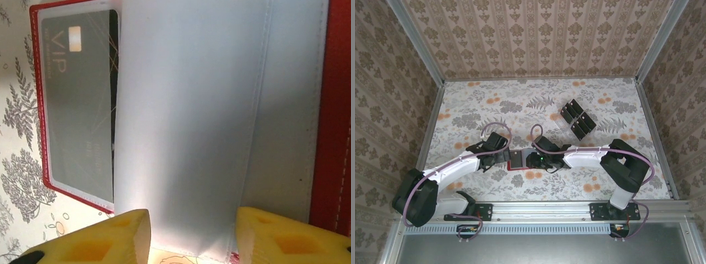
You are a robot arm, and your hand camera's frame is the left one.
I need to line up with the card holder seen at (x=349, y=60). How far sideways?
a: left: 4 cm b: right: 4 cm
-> b: right: 4 cm
